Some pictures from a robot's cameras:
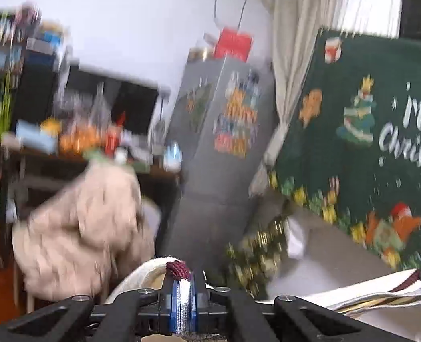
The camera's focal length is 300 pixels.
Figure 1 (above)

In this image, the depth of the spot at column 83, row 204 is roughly 0.97 m.
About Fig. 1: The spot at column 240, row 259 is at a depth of 1.56 m.
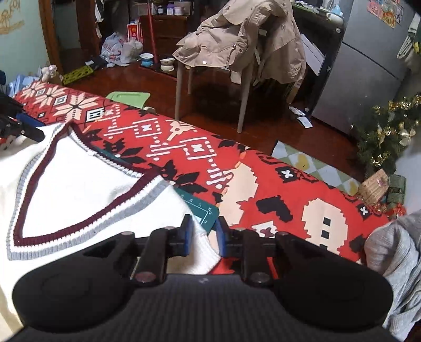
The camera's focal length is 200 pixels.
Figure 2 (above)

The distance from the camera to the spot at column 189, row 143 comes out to 0.22 m.
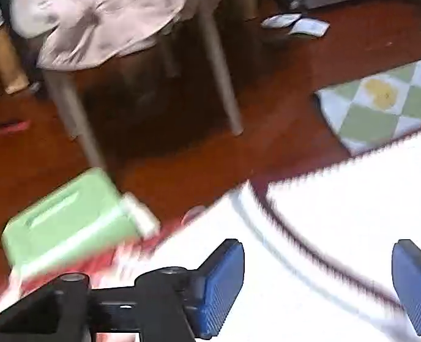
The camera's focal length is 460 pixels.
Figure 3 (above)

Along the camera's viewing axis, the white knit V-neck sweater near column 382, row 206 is 0.27 m out.
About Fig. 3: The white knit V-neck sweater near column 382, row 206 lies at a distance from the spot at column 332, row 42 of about 1.16 m.
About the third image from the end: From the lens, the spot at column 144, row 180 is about 1.55 m away.
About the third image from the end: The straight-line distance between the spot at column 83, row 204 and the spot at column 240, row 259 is 0.93 m.
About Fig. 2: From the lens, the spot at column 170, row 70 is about 1.35 m away.
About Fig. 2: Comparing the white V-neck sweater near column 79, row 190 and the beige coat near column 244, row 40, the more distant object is the beige coat.
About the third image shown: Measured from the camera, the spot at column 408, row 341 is 0.20 m away.
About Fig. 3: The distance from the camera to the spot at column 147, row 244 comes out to 0.29 m.
